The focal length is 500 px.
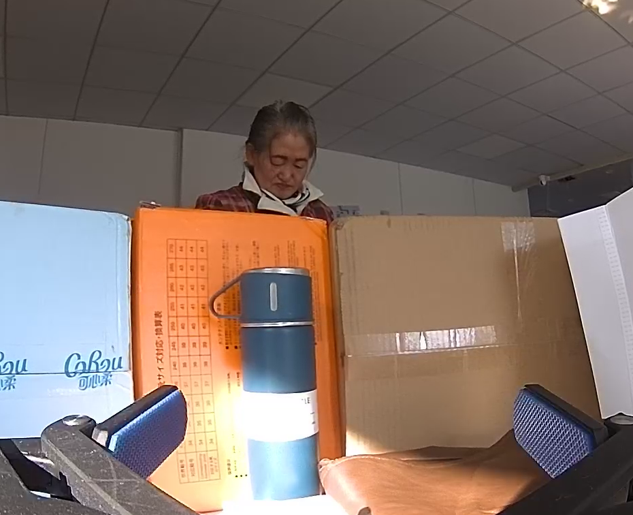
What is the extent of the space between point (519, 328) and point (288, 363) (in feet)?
0.82

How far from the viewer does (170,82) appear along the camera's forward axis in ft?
10.89

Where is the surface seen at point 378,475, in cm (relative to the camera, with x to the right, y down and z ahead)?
(4.1, 15.1, 32.8)

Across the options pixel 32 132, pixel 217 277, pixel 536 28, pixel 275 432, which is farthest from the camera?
pixel 32 132

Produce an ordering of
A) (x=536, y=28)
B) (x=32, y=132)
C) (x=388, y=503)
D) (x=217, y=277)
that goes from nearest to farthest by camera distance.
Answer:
1. (x=388, y=503)
2. (x=217, y=277)
3. (x=536, y=28)
4. (x=32, y=132)

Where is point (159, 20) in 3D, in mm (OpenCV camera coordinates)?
(-906, -1346, 2574)

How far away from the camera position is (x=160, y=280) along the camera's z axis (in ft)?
1.42

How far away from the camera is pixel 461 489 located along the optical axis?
0.975 feet

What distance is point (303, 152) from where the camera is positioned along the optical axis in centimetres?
112.2

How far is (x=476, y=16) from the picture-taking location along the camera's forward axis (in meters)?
2.59

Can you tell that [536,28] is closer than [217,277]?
No

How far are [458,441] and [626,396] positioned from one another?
17.1cm

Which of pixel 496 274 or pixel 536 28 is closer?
pixel 496 274

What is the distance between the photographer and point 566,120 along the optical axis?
395.2 cm

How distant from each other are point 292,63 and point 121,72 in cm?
116.1

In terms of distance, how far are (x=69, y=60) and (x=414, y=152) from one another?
126.46 inches

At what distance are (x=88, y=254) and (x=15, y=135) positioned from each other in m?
3.86

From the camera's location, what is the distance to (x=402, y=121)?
162.06 inches

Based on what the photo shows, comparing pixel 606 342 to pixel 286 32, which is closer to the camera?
pixel 606 342

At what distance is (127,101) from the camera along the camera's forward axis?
3.52m

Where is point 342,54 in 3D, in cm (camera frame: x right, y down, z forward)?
(15.6, -130.0, 308.2)

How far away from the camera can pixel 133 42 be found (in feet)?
9.08

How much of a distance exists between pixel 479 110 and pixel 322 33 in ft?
5.35
